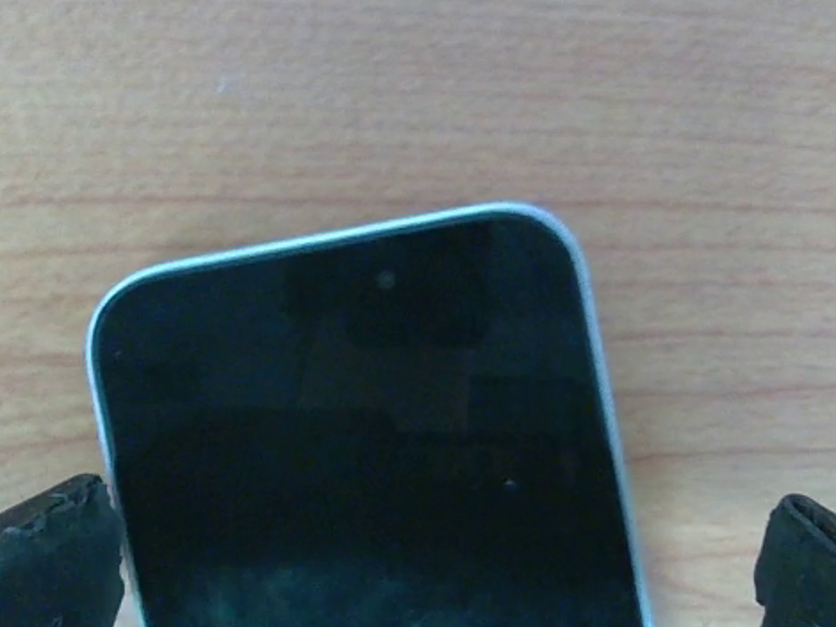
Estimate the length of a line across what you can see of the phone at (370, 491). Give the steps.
Actual size ~ 7.3 cm
Opposite edges: (127, 537), (619, 446)
Size in the image = sqrt((619 - 127)**2 + (537 - 446)**2) = 500 px
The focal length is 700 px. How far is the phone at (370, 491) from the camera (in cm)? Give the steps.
Distance = focal length * actual size / size in the image = 700 * 7.3 / 500 = 10.2 cm
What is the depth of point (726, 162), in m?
0.11
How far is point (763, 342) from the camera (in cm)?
11.3
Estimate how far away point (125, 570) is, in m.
0.10
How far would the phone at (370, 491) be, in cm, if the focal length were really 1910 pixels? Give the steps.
Distance = focal length * actual size / size in the image = 1910 * 7.3 / 500 = 27.9 cm
